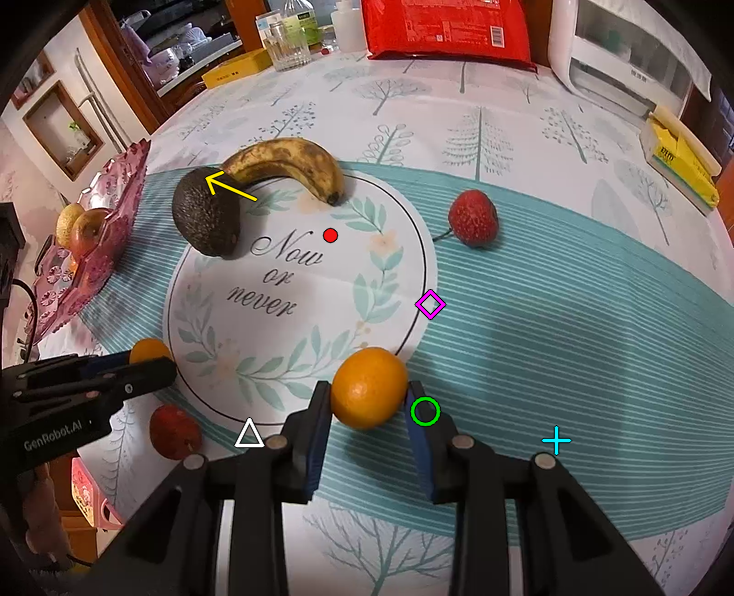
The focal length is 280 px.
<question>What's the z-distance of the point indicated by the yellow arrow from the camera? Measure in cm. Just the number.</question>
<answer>16.0</answer>
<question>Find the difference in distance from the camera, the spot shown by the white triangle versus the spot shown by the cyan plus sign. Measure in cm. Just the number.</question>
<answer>2.5</answer>
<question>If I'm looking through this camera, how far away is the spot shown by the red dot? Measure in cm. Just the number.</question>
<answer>18.1</answer>
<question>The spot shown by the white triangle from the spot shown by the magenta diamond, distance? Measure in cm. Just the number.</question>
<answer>12.5</answer>
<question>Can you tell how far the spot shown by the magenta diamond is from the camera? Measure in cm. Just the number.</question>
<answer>15.3</answer>
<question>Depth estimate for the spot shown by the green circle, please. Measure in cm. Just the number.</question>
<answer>9.1</answer>
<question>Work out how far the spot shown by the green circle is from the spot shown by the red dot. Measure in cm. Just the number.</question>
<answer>13.3</answer>
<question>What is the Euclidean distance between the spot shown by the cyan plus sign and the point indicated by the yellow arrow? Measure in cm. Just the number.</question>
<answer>27.6</answer>
